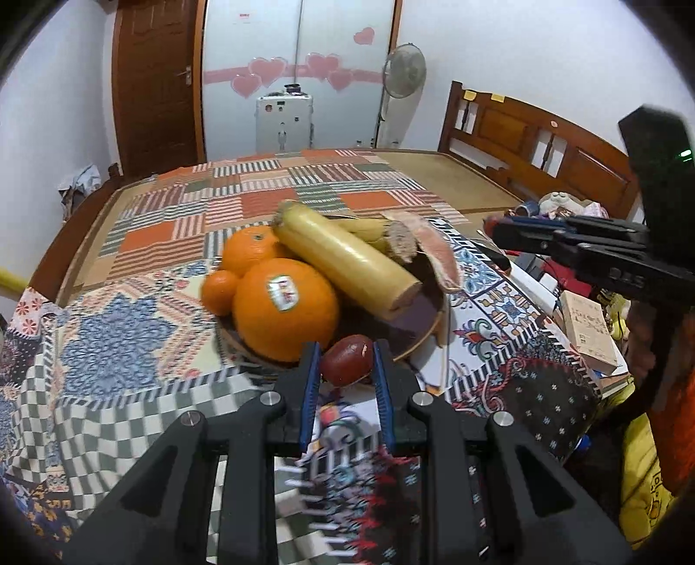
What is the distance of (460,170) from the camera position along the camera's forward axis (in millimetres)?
1304

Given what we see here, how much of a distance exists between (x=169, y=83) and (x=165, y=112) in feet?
0.932

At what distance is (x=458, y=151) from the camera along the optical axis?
4.787 feet

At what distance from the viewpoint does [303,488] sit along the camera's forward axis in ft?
0.379

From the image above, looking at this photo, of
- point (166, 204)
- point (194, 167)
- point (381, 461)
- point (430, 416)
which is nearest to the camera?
point (430, 416)

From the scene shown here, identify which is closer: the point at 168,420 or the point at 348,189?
the point at 168,420

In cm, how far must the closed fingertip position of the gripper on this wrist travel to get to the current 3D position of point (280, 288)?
4.8

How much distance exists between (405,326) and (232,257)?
0.460 feet

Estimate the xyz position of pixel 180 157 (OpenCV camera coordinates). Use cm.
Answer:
(-160.2, -117.2, 197.8)

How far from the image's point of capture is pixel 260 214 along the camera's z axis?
2.303 feet

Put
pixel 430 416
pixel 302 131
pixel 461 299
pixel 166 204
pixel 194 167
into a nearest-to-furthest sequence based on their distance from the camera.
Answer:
pixel 430 416, pixel 461 299, pixel 166 204, pixel 194 167, pixel 302 131

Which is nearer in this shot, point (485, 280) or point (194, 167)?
point (485, 280)

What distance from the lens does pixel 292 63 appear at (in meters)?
1.447

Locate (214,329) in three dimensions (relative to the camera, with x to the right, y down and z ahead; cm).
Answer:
(-11.0, 4.0, 19.8)

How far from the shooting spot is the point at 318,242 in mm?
169

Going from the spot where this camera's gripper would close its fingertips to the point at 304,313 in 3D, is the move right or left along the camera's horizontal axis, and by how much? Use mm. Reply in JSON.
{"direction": "left", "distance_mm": 23}

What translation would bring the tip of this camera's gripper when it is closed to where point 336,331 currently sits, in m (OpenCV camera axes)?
(-0.008, 0.003, 0.065)

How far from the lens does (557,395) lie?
163 millimetres

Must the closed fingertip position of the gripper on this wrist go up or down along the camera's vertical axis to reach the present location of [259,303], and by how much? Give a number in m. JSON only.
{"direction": "up", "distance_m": 0.023}

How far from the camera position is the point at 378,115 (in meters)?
1.796

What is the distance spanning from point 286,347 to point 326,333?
0.025 m

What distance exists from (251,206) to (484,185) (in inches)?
43.11

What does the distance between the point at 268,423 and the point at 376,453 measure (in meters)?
0.100

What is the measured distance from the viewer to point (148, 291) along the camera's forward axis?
0.219 m

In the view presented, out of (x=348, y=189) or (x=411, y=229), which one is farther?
(x=348, y=189)

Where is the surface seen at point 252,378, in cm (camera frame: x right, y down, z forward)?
(-6.7, 6.8, 17.0)

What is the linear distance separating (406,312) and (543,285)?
0.499 m
